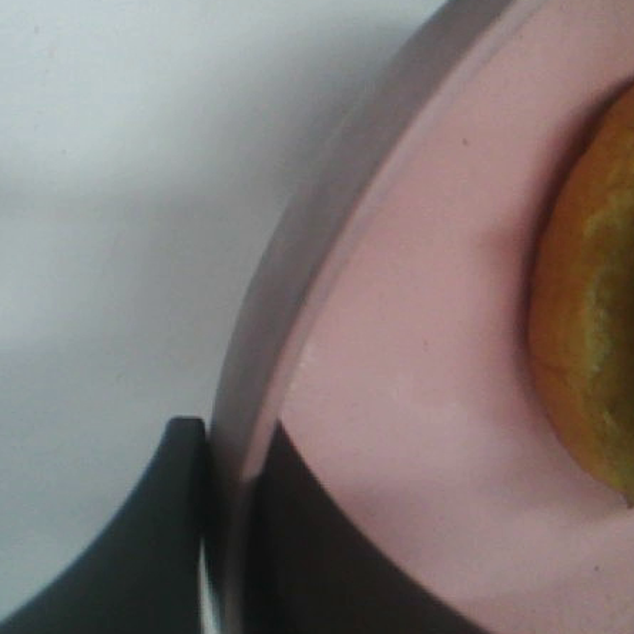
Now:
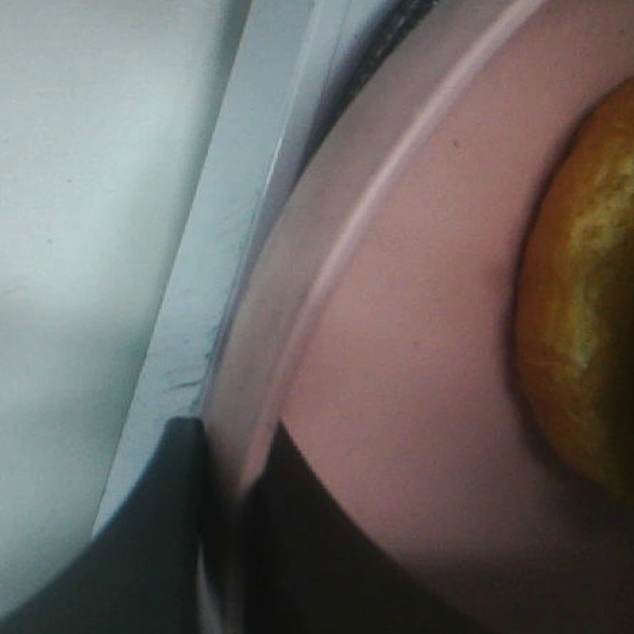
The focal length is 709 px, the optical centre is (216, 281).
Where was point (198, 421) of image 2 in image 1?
on the gripper
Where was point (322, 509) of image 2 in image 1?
on the gripper
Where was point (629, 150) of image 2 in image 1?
moved
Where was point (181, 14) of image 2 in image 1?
out of view
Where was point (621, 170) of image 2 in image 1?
moved
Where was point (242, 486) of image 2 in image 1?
on the gripper
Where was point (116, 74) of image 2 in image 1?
out of view
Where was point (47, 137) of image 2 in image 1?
out of view
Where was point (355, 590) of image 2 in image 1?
on the gripper
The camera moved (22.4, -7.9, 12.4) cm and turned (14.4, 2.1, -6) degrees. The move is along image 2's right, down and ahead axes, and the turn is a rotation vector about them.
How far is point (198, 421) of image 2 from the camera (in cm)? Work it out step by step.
Same point in image 1: it moves with the camera, so can't triangulate
Depth ~ 11.3 cm
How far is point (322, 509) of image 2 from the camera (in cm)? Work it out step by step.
Same point in image 1: it moves with the camera, so can't triangulate
Depth ~ 8.7 cm
